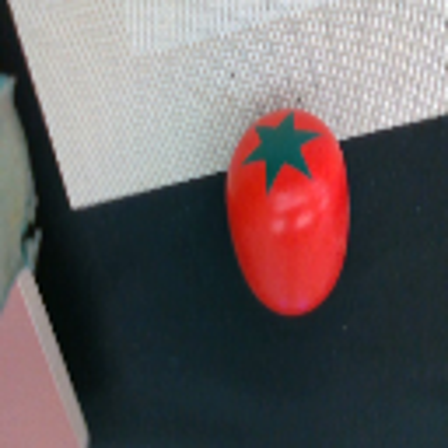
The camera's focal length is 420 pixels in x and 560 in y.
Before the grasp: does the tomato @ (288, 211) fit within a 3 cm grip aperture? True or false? False
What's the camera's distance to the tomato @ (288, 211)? Roughly 0.161 m from the viewpoint.
